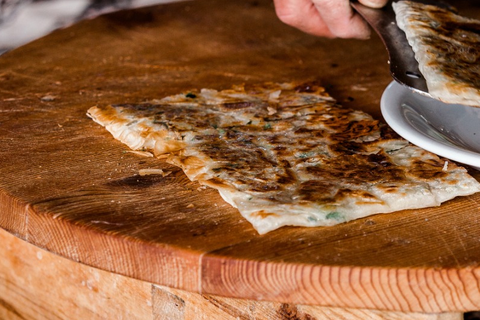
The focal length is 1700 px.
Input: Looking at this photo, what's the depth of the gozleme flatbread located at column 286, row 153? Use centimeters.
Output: 103.9 centimeters
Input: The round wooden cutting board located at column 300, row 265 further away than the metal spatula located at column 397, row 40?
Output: no
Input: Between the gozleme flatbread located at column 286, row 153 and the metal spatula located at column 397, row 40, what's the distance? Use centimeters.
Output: 11.3 centimeters
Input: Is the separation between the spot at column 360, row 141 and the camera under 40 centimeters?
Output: no
